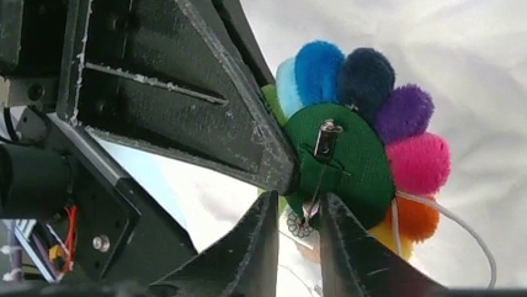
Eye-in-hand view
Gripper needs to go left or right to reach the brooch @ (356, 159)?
right
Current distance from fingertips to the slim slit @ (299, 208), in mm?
about 7 millimeters
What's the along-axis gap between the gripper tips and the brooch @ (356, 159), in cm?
about 0.6 centimeters
